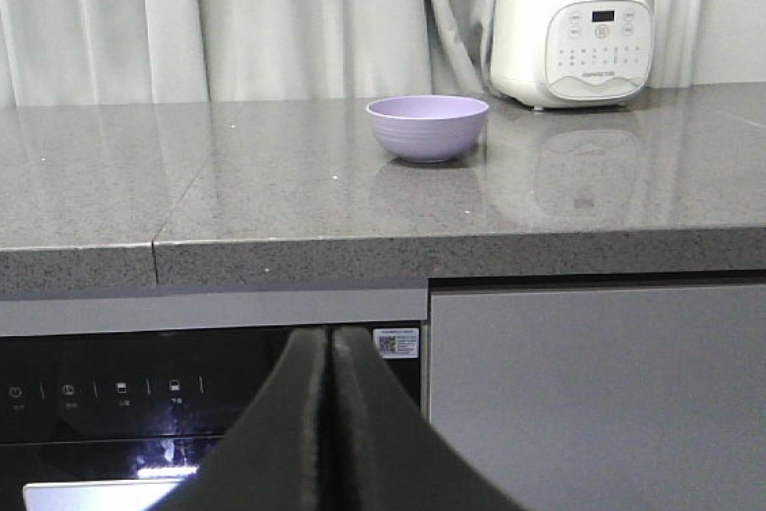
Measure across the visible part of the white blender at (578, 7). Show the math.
Real size ≈ 21.2 cm
Edge pixels: (495, 7), (651, 7)
Size in pixels = 651 − 495 = 156 px
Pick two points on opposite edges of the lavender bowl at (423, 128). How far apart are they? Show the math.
Real size ≈ 11.4 cm
Edge pixels: (373, 128), (481, 128)
Size in pixels = 481 − 373 = 108 px
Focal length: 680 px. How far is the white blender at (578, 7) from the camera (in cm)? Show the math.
Distance = focal length × real size / size in pixels = 680 × 21.2 / 156 = 92.4 cm
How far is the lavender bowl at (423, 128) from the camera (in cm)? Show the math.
Distance = focal length × real size / size in pixels = 680 × 11.4 / 108 = 71.8 cm
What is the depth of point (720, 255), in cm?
55.9
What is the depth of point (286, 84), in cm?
116.1
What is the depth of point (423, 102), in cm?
81.2
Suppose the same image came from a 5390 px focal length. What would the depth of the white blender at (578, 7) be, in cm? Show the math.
Distance = focal length × real size / size in pixels = 5390 × 21.2 / 156 = 732.5 cm
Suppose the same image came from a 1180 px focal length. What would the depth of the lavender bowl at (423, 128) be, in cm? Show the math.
Distance = focal length × real size / size in pixels = 1180 × 11.4 / 108 = 124.6 cm
